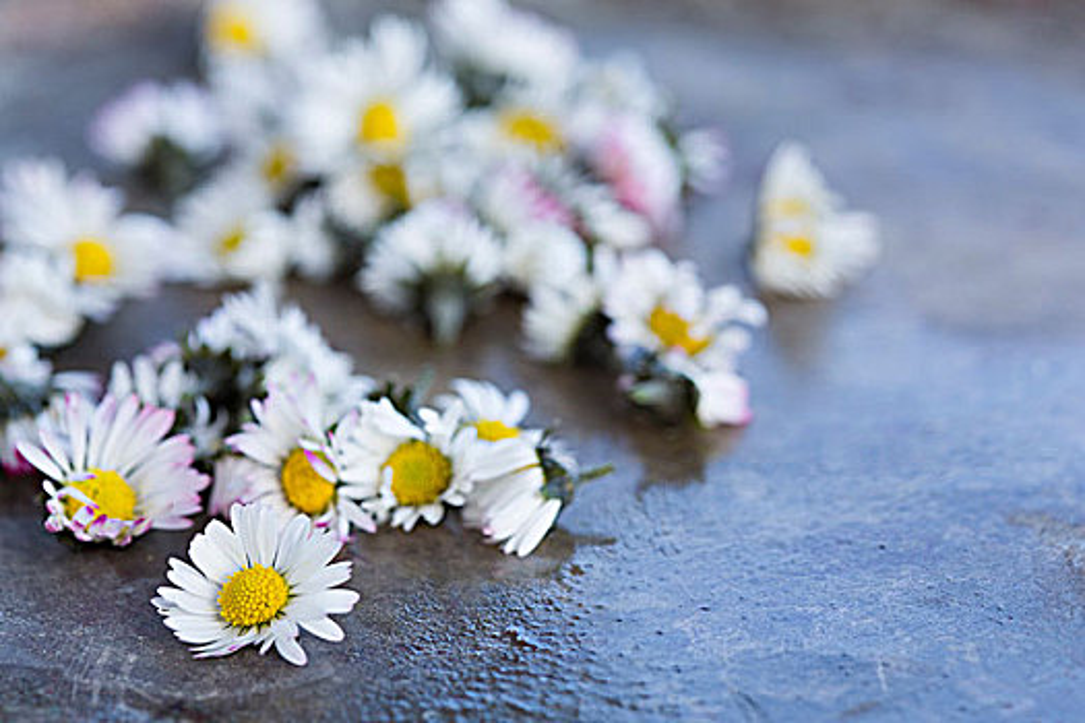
Q: Not the length, the width: how wide is the daisy flower at x=257, y=585?
Options: 1 cm | 2 cm
A: 2 cm
Q: Find the distance between the daisy flower at x=257, y=585 and the camera.
Options: 48 cm | 34 cm | 69 cm | 24 cm
A: 24 cm
